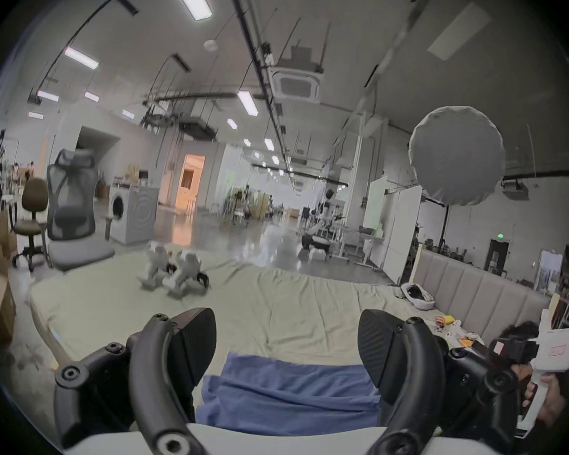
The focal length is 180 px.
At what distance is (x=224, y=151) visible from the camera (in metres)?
6.788

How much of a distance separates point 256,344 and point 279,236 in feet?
16.528

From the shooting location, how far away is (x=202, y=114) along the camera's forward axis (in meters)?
5.961

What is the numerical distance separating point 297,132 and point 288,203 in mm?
3348

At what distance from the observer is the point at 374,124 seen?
12.629 ft

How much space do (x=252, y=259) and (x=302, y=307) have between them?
93.16 inches

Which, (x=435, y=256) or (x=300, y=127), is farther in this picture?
(x=300, y=127)

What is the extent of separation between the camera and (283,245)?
4608mm

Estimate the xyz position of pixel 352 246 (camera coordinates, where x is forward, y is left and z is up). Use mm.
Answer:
(5763, -2221, -616)

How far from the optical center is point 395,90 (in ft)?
12.430

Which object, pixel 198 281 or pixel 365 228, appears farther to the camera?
pixel 365 228

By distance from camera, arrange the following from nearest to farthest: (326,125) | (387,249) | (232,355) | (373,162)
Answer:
(232,355) → (387,249) → (373,162) → (326,125)

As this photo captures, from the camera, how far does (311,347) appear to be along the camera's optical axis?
1.710 feet

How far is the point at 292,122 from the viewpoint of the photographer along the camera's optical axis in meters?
7.430

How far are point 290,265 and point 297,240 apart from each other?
2.410 meters

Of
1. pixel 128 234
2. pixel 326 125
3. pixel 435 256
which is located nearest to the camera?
pixel 435 256

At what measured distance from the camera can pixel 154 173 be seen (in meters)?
6.073

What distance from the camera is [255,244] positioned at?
4214mm

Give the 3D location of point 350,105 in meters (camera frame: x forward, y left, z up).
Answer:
(5.466, -2.358, 4.434)

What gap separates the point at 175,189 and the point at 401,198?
7.741 meters

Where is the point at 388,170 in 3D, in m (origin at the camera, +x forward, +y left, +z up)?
(6.118, -3.970, 2.200)

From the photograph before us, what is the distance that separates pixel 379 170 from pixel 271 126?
15.001 ft

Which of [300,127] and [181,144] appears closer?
[181,144]
